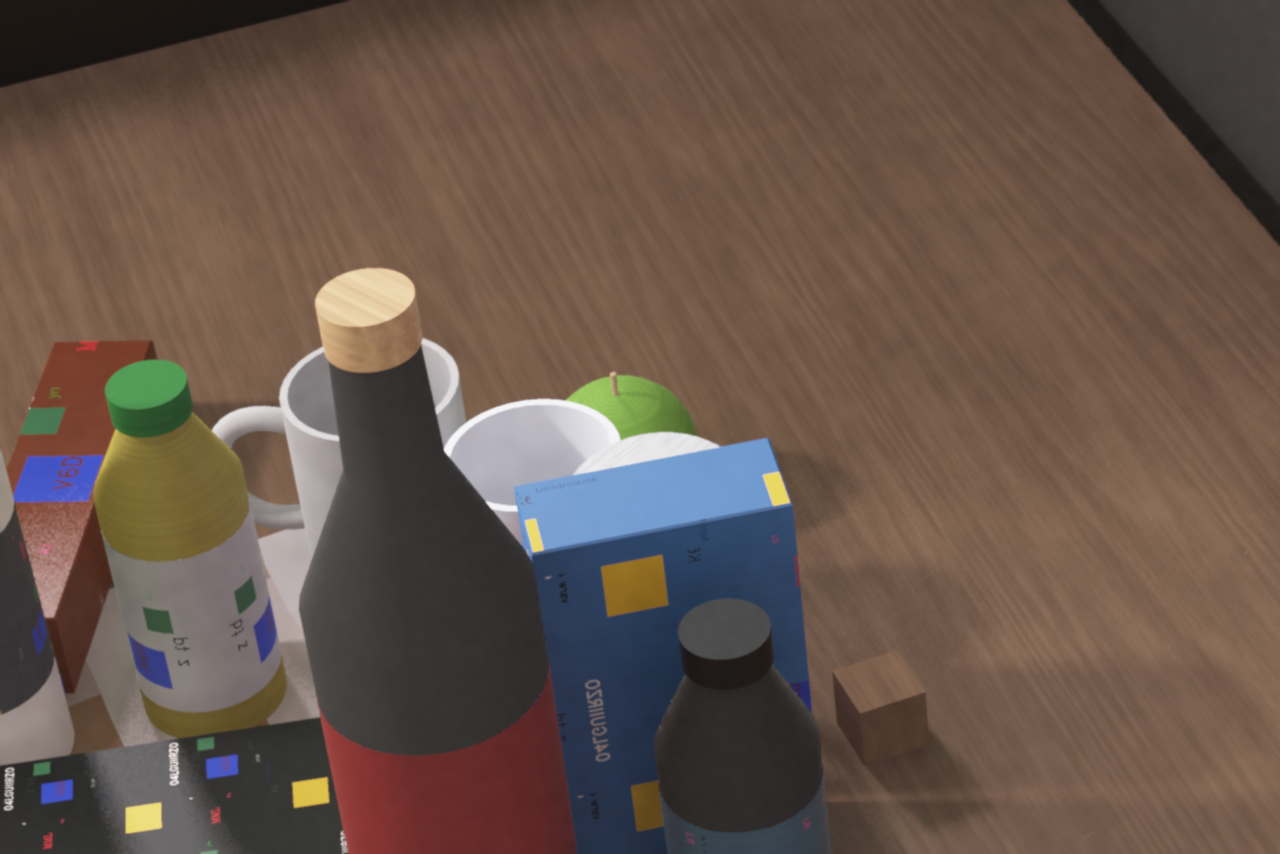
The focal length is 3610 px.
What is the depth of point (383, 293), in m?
1.079
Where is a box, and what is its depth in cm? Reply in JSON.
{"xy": [634, 603], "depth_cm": 120.4}
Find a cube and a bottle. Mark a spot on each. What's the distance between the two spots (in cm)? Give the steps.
Cube: at (881, 707), depth ≈ 132.2 cm
Bottle: at (185, 560), depth ≈ 132.8 cm
Gap across the image ≈ 26.1 cm
Depth gap = 132.8 − 132.2 = 0.6 cm
Straight-line distance = √(gap across the image² + depth gap²) = √(26.1² + 0.6²) = 26.1 cm
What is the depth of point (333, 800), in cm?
130.3
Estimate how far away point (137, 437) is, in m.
1.310
